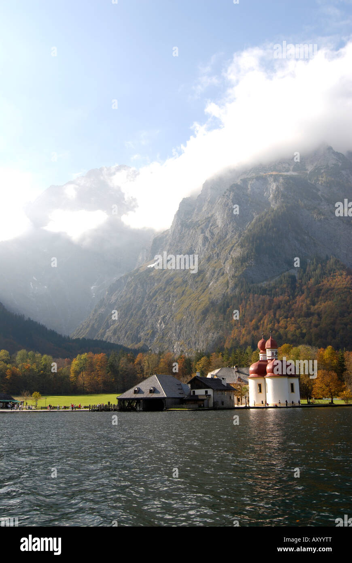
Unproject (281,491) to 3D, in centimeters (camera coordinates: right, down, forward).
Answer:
(544, 1080, 2209)

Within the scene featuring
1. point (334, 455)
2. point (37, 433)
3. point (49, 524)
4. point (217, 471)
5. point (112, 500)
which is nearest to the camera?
point (49, 524)

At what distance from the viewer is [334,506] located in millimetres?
19516

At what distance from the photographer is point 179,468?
28.3 metres

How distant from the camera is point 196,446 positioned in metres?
38.3

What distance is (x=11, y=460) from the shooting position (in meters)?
34.2

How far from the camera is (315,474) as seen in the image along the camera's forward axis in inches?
1018

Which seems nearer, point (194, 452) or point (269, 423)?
point (194, 452)

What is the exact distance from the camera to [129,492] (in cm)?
2280

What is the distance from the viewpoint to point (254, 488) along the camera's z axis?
22891mm

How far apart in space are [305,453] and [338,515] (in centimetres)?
1575

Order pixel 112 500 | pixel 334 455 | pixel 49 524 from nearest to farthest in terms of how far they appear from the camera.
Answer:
1. pixel 49 524
2. pixel 112 500
3. pixel 334 455

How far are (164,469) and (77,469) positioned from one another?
19.9 ft

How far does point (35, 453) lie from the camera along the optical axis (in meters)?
37.1

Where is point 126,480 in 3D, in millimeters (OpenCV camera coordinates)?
(-2933, 11840, 25656)

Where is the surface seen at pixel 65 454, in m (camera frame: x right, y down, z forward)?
(-9.17, 14.38, 35.75)

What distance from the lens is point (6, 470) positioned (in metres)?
29.6

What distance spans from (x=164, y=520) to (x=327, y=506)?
7512 millimetres

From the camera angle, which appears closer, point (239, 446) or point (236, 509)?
point (236, 509)

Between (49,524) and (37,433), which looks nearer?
(49,524)

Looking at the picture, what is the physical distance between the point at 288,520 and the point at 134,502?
7339 mm

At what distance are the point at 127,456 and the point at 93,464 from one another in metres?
3.94
